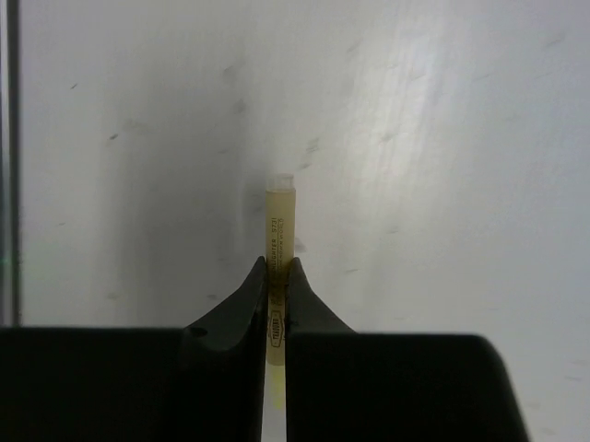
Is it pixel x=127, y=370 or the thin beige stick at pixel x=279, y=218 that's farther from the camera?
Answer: Looks like the thin beige stick at pixel x=279, y=218.
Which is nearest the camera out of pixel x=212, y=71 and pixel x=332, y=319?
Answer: Pixel x=332, y=319 is nearer.
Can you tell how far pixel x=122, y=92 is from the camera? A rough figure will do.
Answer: 17 centimetres from the camera.
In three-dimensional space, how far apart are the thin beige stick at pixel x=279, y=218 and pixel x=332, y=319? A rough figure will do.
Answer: Around 6 centimetres, point to point.
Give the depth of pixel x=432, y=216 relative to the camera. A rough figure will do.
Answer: 18 centimetres.
